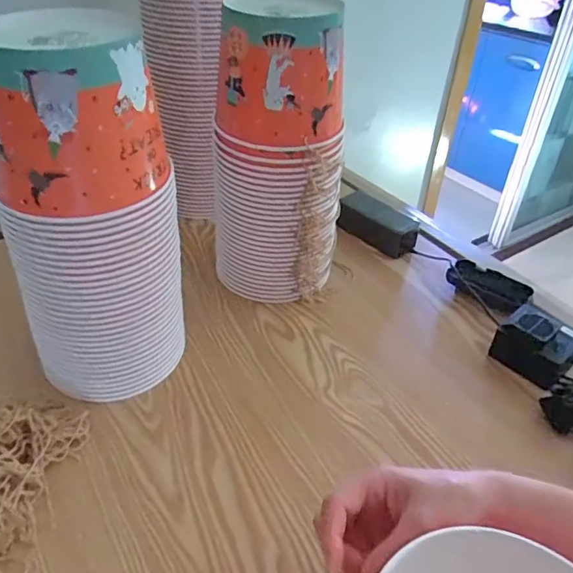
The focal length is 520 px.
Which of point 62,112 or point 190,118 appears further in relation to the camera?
point 190,118

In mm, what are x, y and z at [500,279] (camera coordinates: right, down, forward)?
(294, -11, 725)

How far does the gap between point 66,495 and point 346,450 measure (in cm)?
27.0

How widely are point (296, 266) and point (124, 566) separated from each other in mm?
374

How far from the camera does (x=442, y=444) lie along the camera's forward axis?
1.824 feet

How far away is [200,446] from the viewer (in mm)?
533

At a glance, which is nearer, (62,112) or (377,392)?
(62,112)

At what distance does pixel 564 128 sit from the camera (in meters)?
2.114

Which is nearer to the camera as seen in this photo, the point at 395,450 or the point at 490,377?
the point at 395,450

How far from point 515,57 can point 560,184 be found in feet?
1.965

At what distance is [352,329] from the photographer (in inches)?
26.57

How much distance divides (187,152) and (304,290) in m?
0.340

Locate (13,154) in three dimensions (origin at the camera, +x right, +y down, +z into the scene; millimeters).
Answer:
(-218, -105, 396)

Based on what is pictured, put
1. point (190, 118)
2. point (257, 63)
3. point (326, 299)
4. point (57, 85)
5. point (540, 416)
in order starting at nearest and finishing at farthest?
1. point (57, 85)
2. point (257, 63)
3. point (540, 416)
4. point (326, 299)
5. point (190, 118)

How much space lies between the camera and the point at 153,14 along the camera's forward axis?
2.349 feet

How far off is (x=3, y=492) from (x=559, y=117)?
2.241 m

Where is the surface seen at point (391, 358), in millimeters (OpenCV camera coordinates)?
(127, 86, 645)

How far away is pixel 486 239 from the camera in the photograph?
93.38 inches

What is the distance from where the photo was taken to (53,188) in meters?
0.404

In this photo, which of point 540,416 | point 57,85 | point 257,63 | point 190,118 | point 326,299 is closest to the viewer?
point 57,85

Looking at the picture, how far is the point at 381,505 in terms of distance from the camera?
372 mm

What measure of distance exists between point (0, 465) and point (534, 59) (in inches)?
101.09

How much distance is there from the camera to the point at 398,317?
2.326 feet
